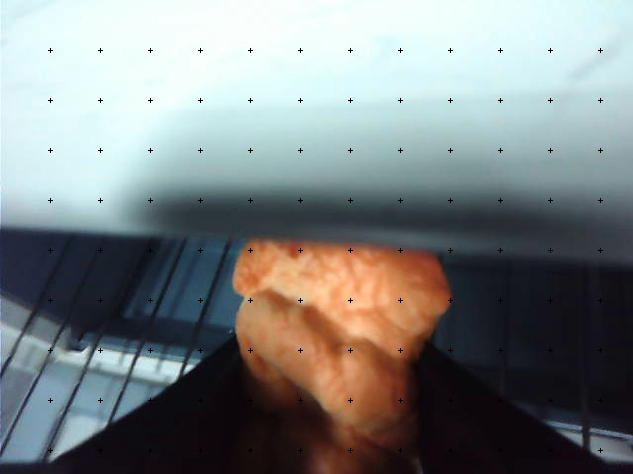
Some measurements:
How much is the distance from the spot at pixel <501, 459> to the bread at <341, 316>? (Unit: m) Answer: 0.037 m
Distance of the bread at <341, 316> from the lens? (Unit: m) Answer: 0.091 m
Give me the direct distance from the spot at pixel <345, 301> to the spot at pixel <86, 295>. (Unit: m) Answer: 0.207 m
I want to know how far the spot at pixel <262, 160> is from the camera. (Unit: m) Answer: 0.065 m
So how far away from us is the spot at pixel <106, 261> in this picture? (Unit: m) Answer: 0.258 m
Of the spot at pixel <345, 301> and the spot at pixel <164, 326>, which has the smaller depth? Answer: The spot at pixel <345, 301>
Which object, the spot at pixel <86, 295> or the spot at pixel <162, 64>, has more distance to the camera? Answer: The spot at pixel <86, 295>
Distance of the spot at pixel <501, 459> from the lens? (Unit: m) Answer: 0.068 m
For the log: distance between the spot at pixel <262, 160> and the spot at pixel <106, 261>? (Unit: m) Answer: 0.226 m
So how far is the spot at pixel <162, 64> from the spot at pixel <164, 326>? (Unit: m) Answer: 0.217 m
